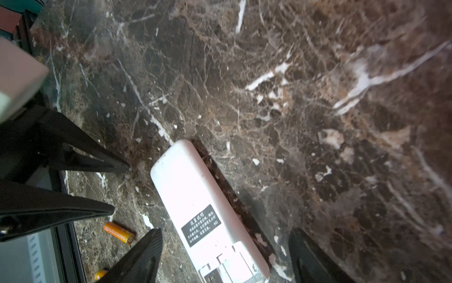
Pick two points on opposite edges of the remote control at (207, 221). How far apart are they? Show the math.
True size ≈ 5.4 cm
Edge pixels: (181, 239), (231, 206)
Size in pixels = √((231 - 181)² + (239 - 206)²) = 60 px
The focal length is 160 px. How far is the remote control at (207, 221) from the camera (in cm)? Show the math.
Depth = focal length × true size / size in pixels = 160 × 5.4 / 60 = 14.4 cm
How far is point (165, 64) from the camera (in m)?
0.187
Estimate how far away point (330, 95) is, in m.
0.121
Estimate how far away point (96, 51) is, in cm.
24.2
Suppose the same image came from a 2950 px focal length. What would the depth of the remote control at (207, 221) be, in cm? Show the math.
Depth = focal length × true size / size in pixels = 2950 × 5.4 / 60 = 265.5 cm
